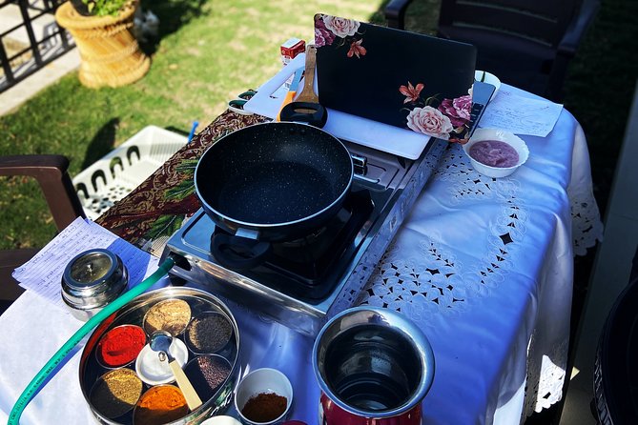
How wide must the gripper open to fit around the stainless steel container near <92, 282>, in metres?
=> roughly 0.101 m
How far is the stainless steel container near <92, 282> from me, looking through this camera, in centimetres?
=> roughly 112.6 cm
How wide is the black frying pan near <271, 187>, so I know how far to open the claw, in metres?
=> roughly 0.214 m
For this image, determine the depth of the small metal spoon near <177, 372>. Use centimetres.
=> roughly 102.5 cm
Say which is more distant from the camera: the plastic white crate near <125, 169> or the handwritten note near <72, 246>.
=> the plastic white crate
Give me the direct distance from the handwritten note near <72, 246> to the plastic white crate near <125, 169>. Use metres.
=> roughly 0.901 m
